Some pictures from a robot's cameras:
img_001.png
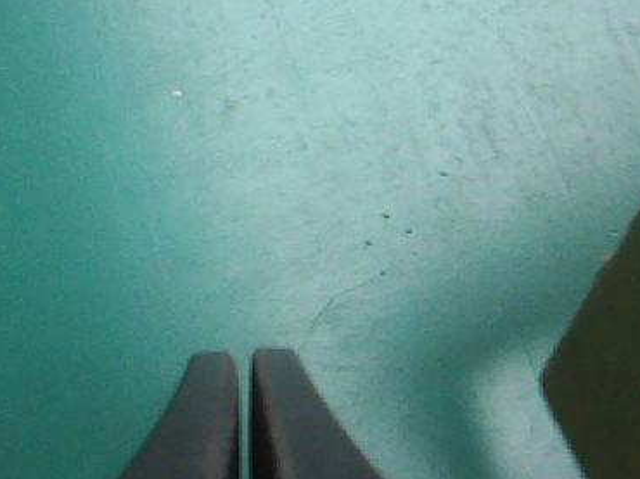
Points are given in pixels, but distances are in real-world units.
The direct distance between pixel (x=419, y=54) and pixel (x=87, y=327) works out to 17.6 centimeters.
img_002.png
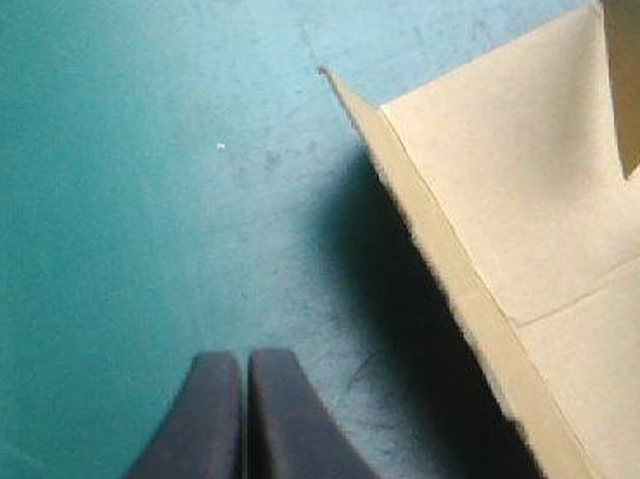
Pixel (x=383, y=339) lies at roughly 34.0 centimeters from the camera.
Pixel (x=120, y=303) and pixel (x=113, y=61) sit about 10.5 centimeters from each other.
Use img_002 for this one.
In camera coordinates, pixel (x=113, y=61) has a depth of 35.7 centimeters.
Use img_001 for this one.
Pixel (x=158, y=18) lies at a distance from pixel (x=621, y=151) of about 19.8 centimeters.
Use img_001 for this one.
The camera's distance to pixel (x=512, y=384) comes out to 33.9 centimeters.
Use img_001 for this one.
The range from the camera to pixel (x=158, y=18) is 35.1 centimeters.
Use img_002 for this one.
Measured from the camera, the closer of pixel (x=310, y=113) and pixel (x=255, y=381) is pixel (x=255, y=381).
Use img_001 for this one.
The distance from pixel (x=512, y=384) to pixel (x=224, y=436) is 26.2 centimeters.
